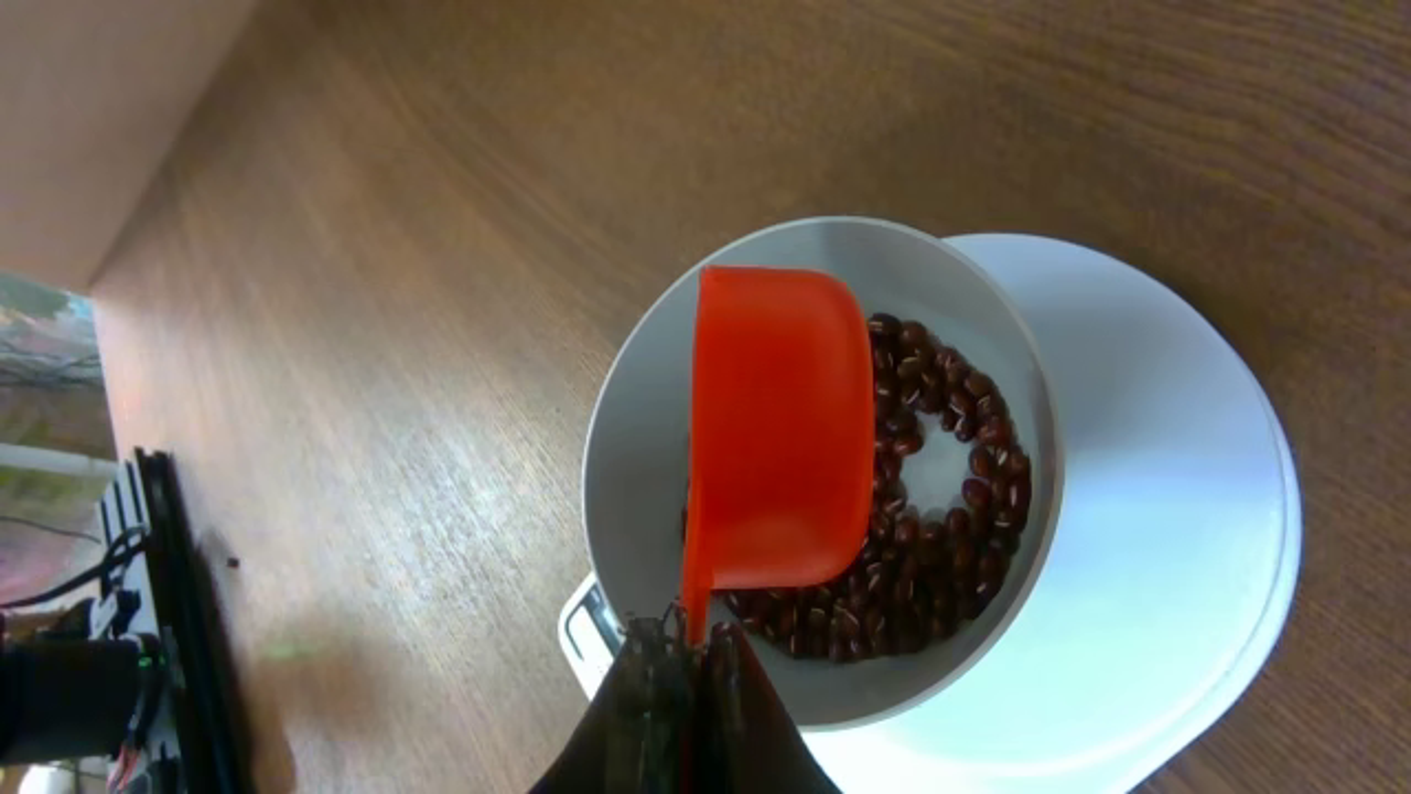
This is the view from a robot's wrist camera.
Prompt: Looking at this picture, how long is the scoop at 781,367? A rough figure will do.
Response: Maybe 5 cm.

